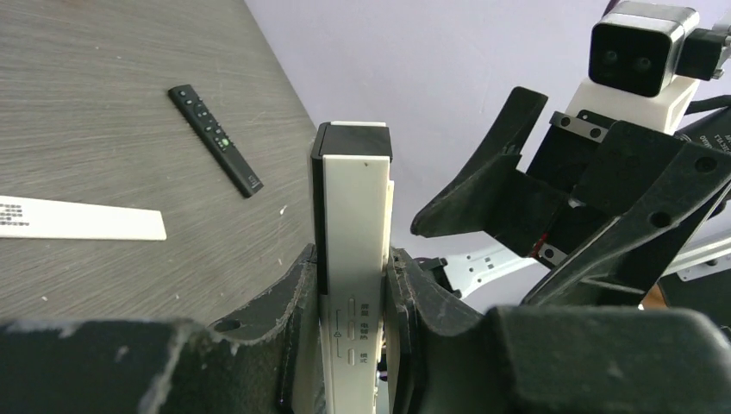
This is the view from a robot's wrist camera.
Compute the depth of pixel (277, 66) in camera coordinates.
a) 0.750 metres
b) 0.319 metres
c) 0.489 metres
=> a
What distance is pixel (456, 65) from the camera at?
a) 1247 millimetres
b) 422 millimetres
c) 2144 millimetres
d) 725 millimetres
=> d
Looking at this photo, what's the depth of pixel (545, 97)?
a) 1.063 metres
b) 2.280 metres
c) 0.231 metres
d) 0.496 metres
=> c
